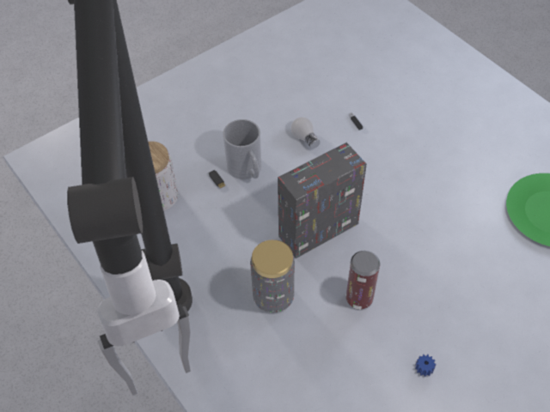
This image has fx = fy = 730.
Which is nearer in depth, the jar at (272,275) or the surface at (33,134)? The jar at (272,275).
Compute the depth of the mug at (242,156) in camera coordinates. 1.51 m.
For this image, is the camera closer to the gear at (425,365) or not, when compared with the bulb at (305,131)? Yes.
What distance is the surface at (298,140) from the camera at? 1.64 m.
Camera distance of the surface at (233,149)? 1.50 m.
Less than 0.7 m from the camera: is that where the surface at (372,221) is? No.
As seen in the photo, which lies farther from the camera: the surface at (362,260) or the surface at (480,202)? The surface at (480,202).
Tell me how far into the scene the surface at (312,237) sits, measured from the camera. 1.43 m.
